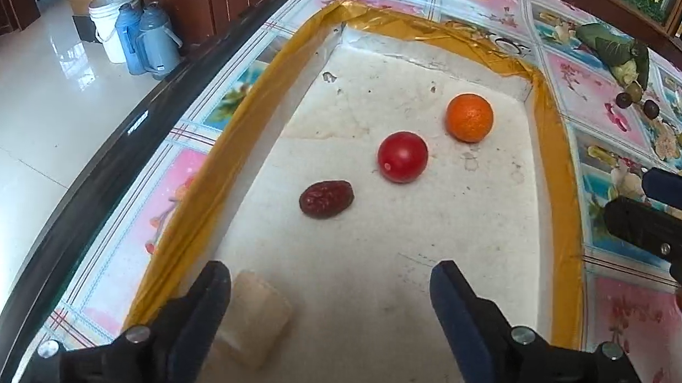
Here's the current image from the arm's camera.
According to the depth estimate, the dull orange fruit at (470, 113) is 8.3 inches from the camera.
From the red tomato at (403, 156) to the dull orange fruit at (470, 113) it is 2.6 inches.
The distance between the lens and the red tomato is 7.4 inches.
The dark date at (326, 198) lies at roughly 7.1 inches from the camera.
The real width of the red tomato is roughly 1.2 inches.
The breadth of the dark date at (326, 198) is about 0.8 inches.
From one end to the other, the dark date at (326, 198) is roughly 1.2 inches.
